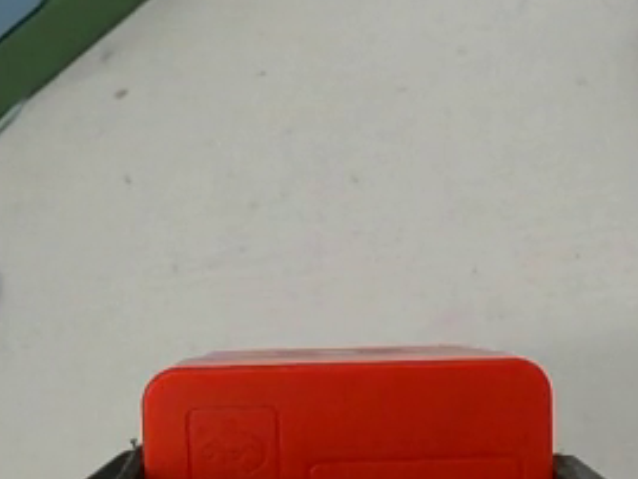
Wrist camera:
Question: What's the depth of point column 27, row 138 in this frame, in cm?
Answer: 44.8 cm

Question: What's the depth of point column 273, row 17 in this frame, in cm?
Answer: 41.8 cm

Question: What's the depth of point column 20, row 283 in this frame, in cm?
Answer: 41.0 cm

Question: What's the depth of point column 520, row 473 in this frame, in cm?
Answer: 12.8 cm

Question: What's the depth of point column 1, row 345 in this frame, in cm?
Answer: 39.9 cm

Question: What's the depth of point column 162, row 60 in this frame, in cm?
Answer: 43.4 cm

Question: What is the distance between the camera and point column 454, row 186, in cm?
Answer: 34.4 cm

